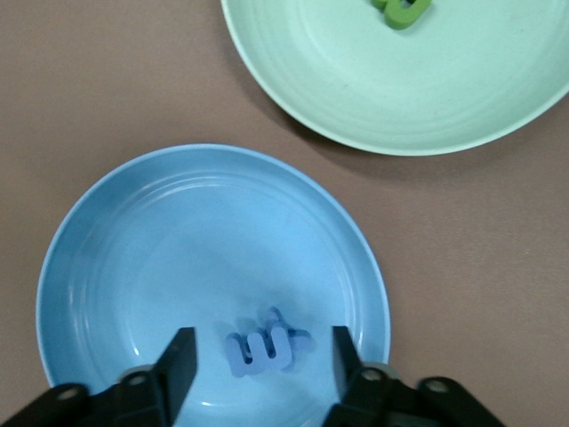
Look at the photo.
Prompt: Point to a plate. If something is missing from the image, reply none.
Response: (134, 241)

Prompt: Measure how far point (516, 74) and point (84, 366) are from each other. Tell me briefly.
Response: Straight line: 30.3 centimeters.

